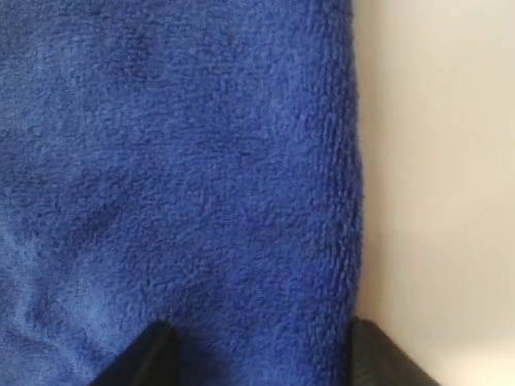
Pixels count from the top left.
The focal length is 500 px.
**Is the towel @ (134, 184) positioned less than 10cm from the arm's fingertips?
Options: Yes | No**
Yes

